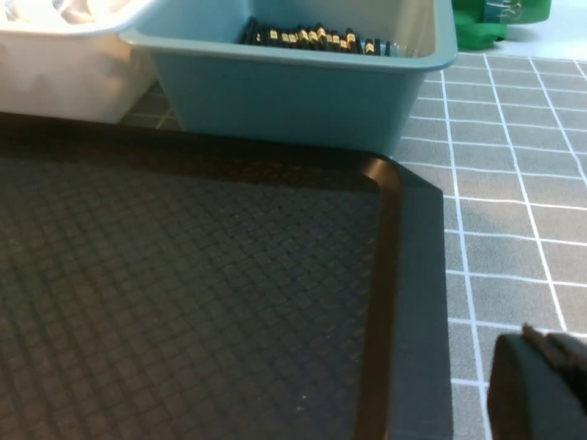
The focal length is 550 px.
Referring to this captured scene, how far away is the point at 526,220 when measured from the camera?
348 mm

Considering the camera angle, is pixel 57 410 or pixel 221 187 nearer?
pixel 57 410

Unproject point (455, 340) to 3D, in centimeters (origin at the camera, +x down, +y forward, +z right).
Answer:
(6.1, 27.5, 8.2)

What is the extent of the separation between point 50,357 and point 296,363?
4.52 inches

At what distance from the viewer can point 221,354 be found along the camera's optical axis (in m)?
0.266

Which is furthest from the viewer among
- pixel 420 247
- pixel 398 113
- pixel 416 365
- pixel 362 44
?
pixel 362 44

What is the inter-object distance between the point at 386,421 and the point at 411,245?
0.106m

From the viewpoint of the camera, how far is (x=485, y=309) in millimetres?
290

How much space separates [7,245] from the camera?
32.8cm

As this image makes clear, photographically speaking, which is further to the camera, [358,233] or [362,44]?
[362,44]

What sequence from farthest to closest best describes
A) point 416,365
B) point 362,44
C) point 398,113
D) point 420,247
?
1. point 362,44
2. point 398,113
3. point 420,247
4. point 416,365

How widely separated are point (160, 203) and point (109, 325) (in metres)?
0.099

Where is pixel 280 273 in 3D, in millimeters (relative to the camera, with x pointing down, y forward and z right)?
(30, 308, -7)

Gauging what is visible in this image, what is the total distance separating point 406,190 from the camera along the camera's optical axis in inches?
12.88

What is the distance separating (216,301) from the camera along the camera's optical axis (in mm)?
293

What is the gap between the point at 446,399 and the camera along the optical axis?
0.215 m

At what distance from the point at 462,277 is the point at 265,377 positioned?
0.417 ft

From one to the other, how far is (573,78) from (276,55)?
0.325 metres

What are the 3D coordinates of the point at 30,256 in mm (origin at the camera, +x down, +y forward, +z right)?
(21, 320, -146)

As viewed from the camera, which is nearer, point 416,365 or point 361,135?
point 416,365

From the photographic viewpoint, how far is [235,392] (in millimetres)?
250

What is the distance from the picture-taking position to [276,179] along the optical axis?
37.9 centimetres

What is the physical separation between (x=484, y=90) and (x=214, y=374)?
36.5 centimetres
